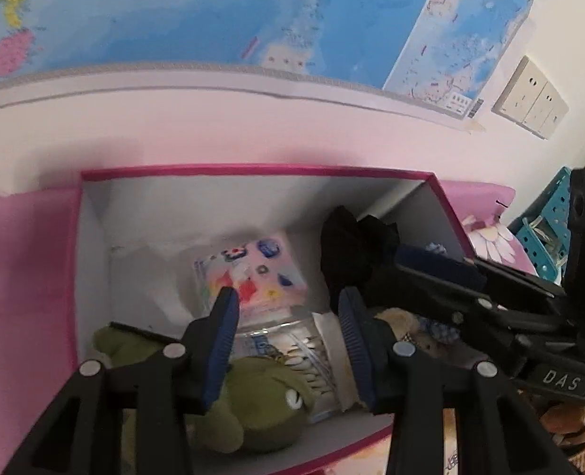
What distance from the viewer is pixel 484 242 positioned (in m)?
0.401

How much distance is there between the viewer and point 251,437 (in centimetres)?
13.0

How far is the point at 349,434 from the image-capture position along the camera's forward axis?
0.138 meters

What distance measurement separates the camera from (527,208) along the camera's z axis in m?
0.674

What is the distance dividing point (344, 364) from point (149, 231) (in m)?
0.178

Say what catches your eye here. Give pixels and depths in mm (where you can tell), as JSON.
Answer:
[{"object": "black cloth", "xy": [352, 242], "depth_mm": 238}, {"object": "teal perforated rack", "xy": [551, 214]}, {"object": "clear swab packet", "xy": [300, 351]}, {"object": "green plush", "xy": [262, 408], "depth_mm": 134}, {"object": "colourful printed tissue pack", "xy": [253, 271], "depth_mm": 205}, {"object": "pink-rimmed box", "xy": [253, 170], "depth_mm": 179}]

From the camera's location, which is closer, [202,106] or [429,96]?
[202,106]

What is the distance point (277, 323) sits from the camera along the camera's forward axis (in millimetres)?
220

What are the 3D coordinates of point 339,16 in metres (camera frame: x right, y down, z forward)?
(0.031, -0.141, 0.146)

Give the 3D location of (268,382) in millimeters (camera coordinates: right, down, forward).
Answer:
(-13, 79, 145)

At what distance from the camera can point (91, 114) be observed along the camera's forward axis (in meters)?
0.148

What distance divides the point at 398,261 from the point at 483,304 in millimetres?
69

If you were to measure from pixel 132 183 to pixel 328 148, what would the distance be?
169mm

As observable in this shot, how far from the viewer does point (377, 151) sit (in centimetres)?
27.5

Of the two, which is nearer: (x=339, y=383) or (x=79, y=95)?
(x=79, y=95)

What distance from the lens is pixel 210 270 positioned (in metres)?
0.200

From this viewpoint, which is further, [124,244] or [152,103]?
[124,244]

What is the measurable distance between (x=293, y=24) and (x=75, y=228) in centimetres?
17.3
